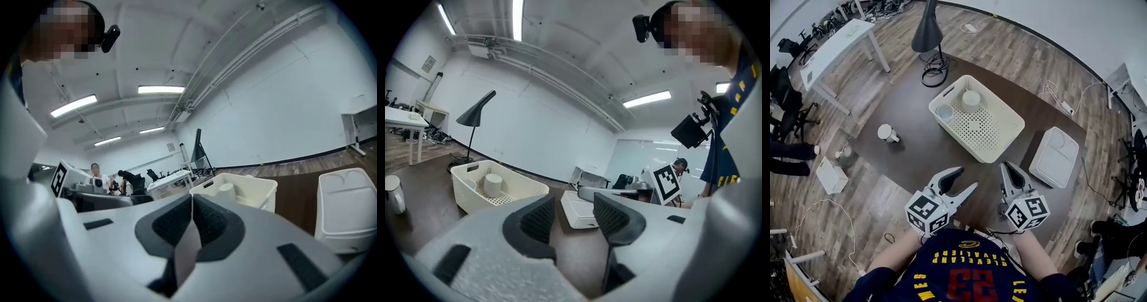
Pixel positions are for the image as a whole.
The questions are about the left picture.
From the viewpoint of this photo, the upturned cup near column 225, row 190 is 0.42 metres away.
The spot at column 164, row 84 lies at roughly 2.51 metres from the camera.
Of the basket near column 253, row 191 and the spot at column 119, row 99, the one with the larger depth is the spot at column 119, row 99.
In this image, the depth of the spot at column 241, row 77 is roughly 1.93 metres.
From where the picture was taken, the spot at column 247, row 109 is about 2.14 metres away.
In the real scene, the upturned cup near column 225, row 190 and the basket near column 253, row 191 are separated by 0.14 metres, point to point.
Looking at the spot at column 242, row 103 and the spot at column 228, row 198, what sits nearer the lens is the spot at column 228, row 198.
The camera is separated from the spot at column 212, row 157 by 3.88 metres.
